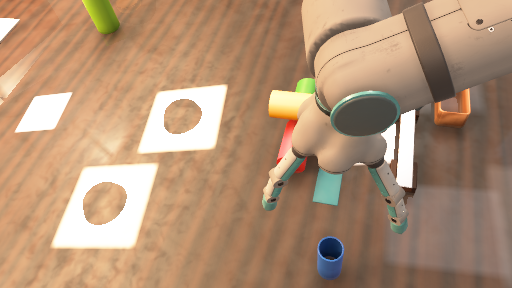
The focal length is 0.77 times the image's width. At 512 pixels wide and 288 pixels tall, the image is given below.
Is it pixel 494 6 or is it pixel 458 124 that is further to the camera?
pixel 458 124

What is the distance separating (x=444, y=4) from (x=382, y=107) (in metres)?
0.084

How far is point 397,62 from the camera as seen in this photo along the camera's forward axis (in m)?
0.284

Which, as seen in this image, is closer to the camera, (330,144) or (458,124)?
(330,144)

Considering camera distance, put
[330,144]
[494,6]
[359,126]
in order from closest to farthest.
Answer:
[494,6]
[359,126]
[330,144]

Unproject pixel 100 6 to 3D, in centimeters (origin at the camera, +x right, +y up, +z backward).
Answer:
(-44.0, 38.9, -113.1)

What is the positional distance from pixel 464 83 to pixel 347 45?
88 mm

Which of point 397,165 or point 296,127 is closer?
point 296,127

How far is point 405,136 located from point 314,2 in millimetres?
532

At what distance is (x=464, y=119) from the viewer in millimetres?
829

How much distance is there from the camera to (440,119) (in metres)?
0.847

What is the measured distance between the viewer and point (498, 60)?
0.268 metres

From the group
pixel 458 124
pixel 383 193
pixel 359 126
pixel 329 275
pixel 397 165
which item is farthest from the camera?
pixel 458 124

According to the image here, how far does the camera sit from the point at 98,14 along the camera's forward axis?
1146mm

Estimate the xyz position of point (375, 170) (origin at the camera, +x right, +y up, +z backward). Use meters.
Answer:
(0.144, -0.032, -0.482)

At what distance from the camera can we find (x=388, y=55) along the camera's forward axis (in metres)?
0.288

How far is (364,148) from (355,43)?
16.9 cm

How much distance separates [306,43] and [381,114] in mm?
98

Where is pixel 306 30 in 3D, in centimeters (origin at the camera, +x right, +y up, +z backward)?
(4.5, 10.1, -35.6)

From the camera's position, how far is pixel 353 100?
29.2 cm

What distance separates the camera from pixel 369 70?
11.47 inches

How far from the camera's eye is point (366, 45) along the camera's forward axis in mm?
302

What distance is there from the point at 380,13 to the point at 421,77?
0.076 meters
